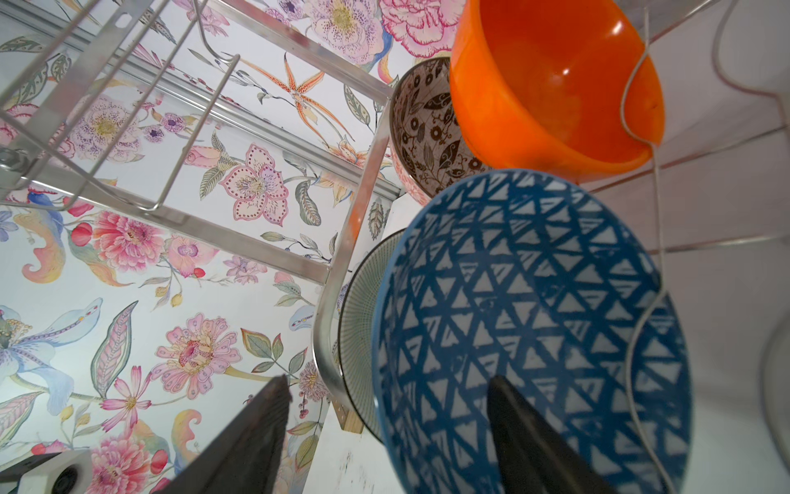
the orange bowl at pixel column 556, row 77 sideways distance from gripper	Right 10 cm
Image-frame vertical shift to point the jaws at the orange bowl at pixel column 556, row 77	Up
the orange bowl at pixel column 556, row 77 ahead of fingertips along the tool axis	13 cm
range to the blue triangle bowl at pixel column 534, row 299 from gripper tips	8 cm
